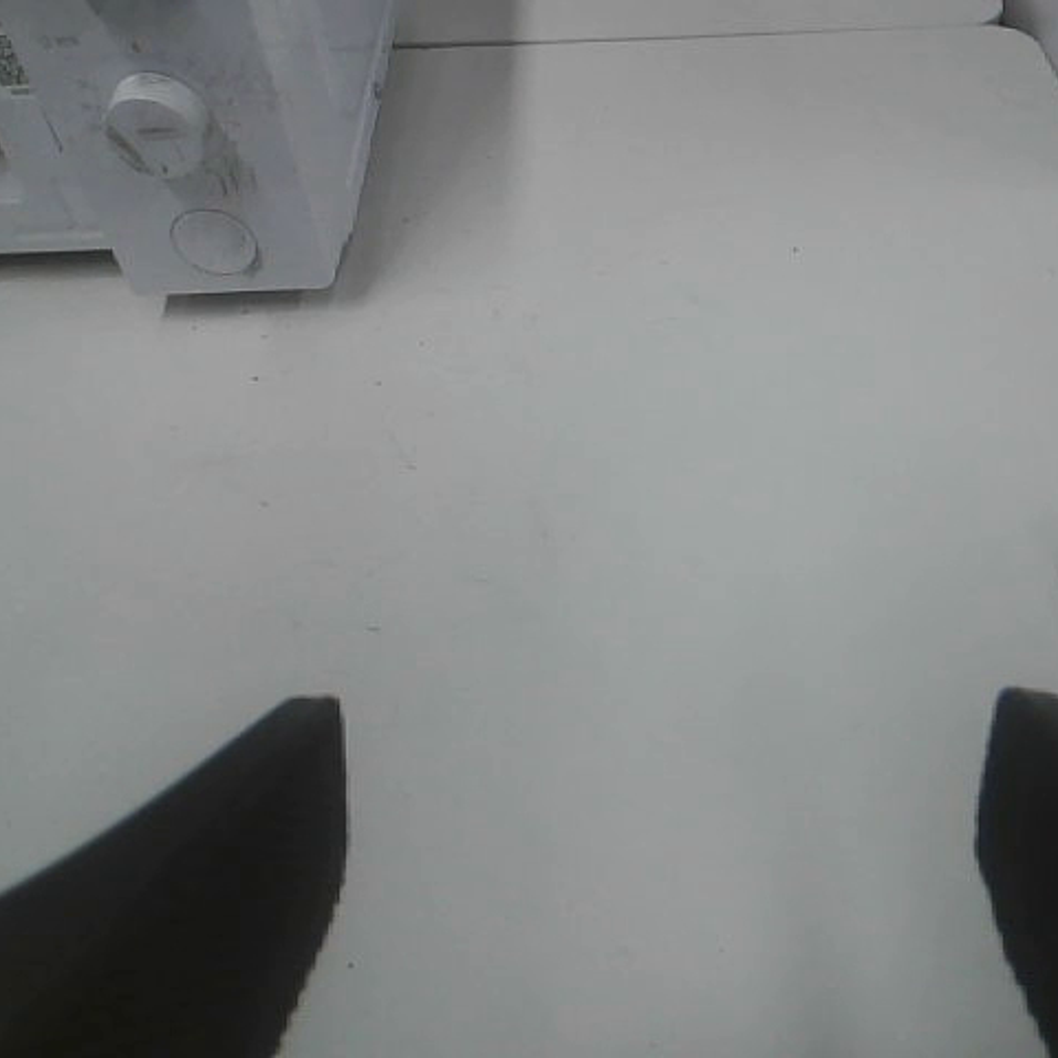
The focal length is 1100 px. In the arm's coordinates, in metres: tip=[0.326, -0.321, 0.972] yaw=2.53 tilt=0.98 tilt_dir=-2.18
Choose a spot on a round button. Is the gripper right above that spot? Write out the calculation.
Round button: pixel (214, 241)
Spot straight below the gripper: below the image
Gap right in the image ≈ -0.192 m
Gap up in the image ≈ 0.332 m
Image right, in the arm's axes = (cos(yaw), sin(yaw)) = (cos(2.53), sin(2.53)) = (-0.819, 0.574)
Image up, in the arm's axes = (-sin(yaw), cos(yaw)) = (-0.574, -0.819)
Move = gap right × image right + gap up × image up = -0.192 × (-0.819, 0.574) + 0.332 × (-0.574, -0.819) = (-0.033, -0.382) m
Target = tip + move = (0.326, -0.321) + (-0.033, -0.382) = (0.293, -0.703) m
Length of the move = √((-0.033)² + (-0.382)²) = 0.383 m
Lined up (within 0.02 m)? 0.383 ≥ 0.02, so no
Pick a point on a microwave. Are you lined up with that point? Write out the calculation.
Microwave: pixel (186, 137)
Spot straight below the gripper: below the image
Gap right in the image ≈ -0.182 m
Gap up in the image ≈ 0.323 m
Image right, in the arm's axes = (cos(yaw), sin(yaw)) = (cos(2.53), sin(2.53)) = (-0.819, 0.574)
Image up, in the arm's axes = (-sin(yaw), cos(yaw)) = (-0.574, -0.819)
Move = gap right × image right + gap up × image up = -0.182 × (-0.819, 0.574) + 0.323 × (-0.574, -0.819) = (-0.036, -0.369) m
Target = tip + move = (0.326, -0.321) + (-0.036, -0.369) = (0.290, -0.690) m
Length of the move = √((-0.036)² + (-0.369)²) = 0.371 m
Lined up (within 0.02 m)? 0.371 ≥ 0.02, so no
